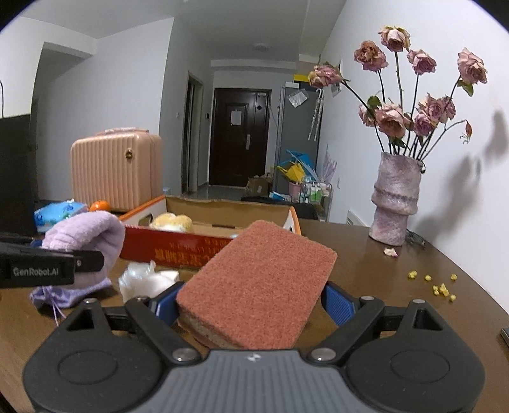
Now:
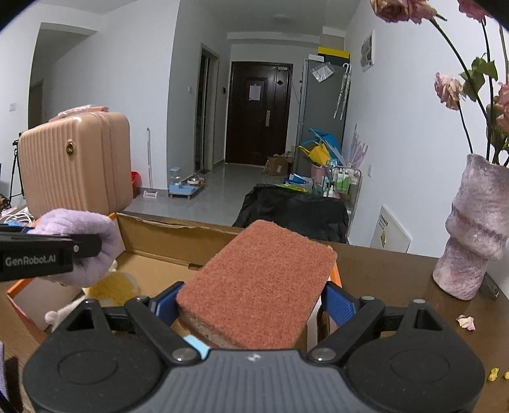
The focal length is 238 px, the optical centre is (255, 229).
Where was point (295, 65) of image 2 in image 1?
[273, 91]
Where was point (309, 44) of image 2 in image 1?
[286, 70]
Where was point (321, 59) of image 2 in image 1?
[297, 86]
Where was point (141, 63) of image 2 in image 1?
[134, 89]
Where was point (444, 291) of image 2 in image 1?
[376, 240]
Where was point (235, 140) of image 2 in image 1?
[218, 163]
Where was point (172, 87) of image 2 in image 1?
[162, 113]
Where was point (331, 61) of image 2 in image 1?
[305, 88]
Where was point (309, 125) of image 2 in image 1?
[286, 147]
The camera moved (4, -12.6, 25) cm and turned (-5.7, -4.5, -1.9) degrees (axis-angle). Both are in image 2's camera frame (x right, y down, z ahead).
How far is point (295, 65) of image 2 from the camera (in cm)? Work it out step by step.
Match in image 1: (273, 91)
Lens distortion: too large to triangulate
Depth: about 361.7 cm
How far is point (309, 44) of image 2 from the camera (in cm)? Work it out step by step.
Match in image 1: (286, 70)
Lens distortion: too large to triangulate
Depth: about 325.7 cm
